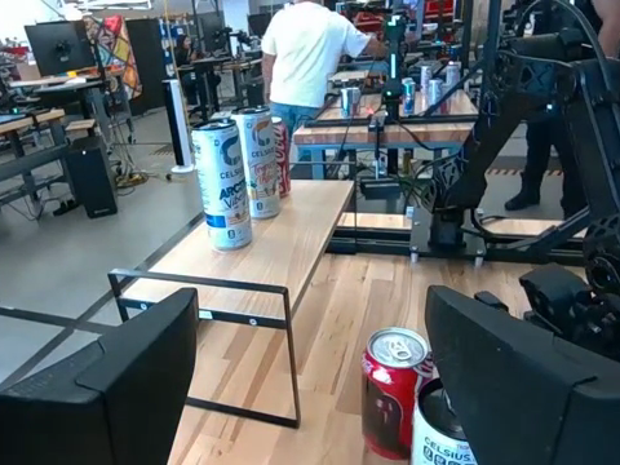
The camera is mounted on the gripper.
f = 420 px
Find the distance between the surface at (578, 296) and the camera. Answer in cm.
Estimated at 35.9 centimeters.
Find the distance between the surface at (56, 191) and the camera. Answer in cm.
Estimated at 385.7 centimeters.
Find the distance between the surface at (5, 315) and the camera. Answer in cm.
Estimated at 216.1 centimeters.
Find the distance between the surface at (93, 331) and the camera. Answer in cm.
Estimated at 201.7 centimeters.
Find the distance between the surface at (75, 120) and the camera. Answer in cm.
Estimated at 379.1 centimeters.
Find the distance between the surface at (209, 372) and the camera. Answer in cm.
Estimated at 54.1 centimeters.
